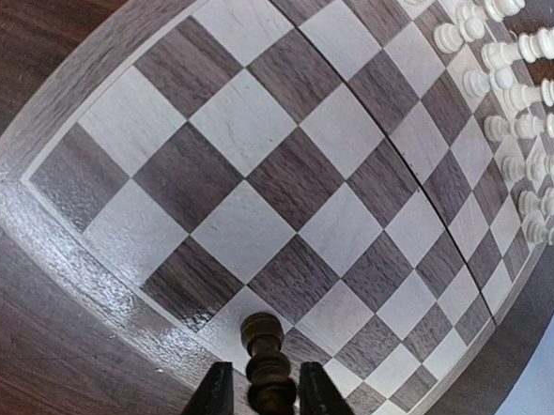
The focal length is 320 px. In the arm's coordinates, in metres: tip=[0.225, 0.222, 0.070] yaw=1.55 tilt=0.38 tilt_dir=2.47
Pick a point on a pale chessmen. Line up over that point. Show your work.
Pale chessmen: at (531, 123)
Spot straight below the gripper: (267, 378)
Error right in the picture: about 0.186 m
Error up in the picture: about 0.098 m
Picture right, in the arm's axes = (cos(yaw), sin(yaw)) = (cos(1.55), sin(1.55)) = (0.021, 1.000)
Picture up, in the arm's axes = (-sin(yaw), cos(yaw)) = (-1.000, 0.021)
Move = error right * picture right + error up * picture up = 0.186 * (0.021, 1.000) + 0.098 * (-1.000, 0.021) = (-0.094, 0.188) m
Target = tip + move = (0.225, 0.222) + (-0.094, 0.188) = (0.131, 0.410) m
Distance to move = sqrt((-0.094)^2 + 0.188^2) = 0.210 m
Lined up already (within 0.02 m)? 0.210 >= 0.02, so no
